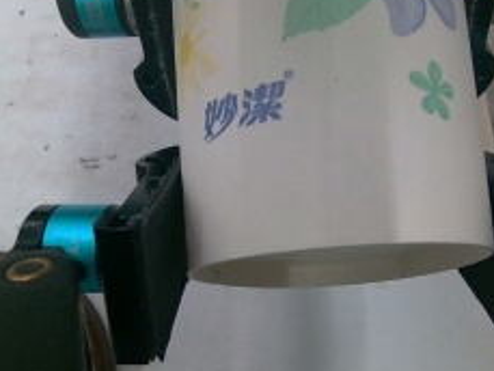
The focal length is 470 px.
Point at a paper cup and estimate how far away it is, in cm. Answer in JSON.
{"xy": [335, 180], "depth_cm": 6.0}
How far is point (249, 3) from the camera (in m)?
0.07
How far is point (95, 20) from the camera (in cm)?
9.8
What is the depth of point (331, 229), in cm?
5.9
